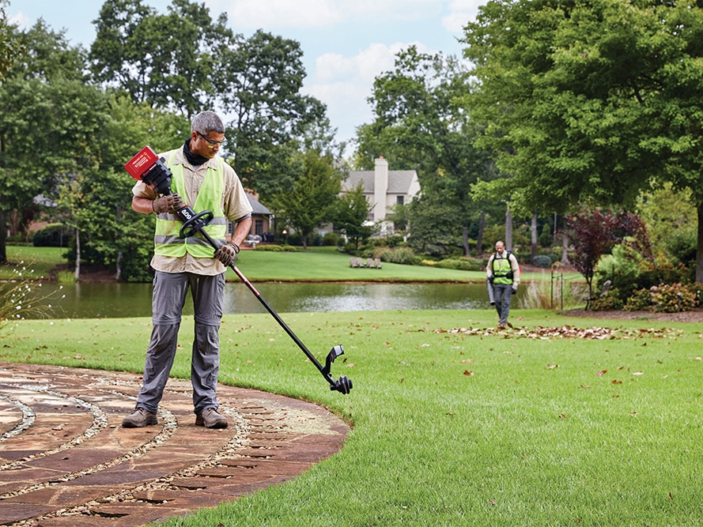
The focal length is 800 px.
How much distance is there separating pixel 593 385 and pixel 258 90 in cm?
4752

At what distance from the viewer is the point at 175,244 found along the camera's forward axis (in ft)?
17.8

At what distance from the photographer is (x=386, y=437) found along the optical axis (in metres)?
5.13

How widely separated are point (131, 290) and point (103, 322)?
1640 cm

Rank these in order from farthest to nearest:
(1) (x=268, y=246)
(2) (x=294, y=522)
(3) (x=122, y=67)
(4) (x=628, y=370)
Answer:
1. (1) (x=268, y=246)
2. (3) (x=122, y=67)
3. (4) (x=628, y=370)
4. (2) (x=294, y=522)

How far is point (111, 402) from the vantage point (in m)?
6.33

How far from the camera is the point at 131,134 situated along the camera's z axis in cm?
4087

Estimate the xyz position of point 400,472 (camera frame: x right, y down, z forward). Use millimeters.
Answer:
(261, 1113, 4271)

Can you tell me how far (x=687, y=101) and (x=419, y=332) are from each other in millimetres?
8962

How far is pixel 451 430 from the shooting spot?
17.6ft

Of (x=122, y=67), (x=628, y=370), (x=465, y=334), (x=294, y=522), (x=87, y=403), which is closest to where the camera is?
(x=294, y=522)

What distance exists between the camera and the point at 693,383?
7.78 m

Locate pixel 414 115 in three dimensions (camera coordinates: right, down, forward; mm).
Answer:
(4325, -10111, 54779)

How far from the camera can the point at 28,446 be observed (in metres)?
4.71

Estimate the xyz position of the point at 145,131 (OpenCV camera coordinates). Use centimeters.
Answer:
(-1085, -694, 4202)

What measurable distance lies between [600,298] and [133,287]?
21.7 m

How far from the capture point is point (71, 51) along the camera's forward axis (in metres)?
46.2

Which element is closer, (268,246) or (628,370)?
(628,370)

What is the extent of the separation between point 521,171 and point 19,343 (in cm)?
1369

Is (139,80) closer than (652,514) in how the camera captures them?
No

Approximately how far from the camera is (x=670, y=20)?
1838 centimetres

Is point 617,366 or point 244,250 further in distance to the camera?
point 244,250

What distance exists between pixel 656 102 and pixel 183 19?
123 feet
